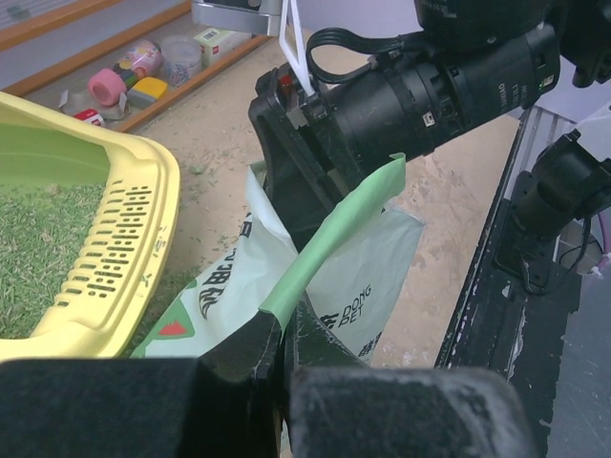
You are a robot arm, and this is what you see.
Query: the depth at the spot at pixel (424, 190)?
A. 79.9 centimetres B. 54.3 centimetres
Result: B.
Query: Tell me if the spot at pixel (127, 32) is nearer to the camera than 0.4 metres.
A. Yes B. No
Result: B.
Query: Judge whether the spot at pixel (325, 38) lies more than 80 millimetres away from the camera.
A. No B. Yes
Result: B.
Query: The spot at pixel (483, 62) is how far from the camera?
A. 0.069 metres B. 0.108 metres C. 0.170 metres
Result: C.
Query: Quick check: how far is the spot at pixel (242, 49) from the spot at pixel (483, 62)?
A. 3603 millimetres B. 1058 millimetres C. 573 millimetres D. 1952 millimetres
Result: C.
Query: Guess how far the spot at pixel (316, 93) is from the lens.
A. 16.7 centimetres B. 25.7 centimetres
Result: A.
